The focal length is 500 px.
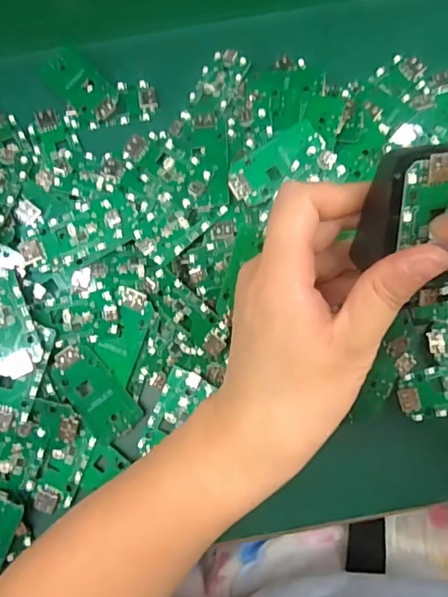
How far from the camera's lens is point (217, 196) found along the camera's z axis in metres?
0.306

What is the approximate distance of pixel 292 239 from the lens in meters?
0.198

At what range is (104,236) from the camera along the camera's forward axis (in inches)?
12.55

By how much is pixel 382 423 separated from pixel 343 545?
0.084m

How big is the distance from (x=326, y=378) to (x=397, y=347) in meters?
0.144

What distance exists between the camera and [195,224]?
1.021ft

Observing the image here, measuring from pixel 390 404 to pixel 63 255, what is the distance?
8.95 inches

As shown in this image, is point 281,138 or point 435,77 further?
point 435,77

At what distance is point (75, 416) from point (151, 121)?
20.2 cm

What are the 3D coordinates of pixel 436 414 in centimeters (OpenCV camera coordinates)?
(13.4, 7.2, 33.2)

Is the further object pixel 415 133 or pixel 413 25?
pixel 413 25

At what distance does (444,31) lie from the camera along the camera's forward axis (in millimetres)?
350

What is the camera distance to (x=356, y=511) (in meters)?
0.333

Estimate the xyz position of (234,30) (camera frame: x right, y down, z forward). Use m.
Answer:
(0.008, -0.201, 0.359)

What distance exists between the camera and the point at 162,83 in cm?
34.8

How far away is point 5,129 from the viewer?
1.118ft

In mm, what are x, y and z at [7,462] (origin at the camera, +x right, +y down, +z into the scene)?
(-132, 99, 318)

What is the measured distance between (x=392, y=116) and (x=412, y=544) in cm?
27.8

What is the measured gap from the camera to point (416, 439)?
13.08 inches

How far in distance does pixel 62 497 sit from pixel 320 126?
0.282 meters
